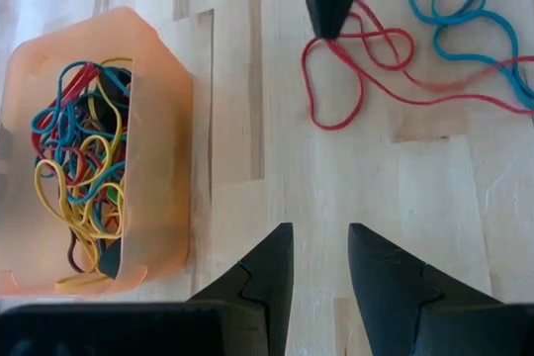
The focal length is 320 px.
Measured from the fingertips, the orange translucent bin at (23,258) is 24.5 cm away.
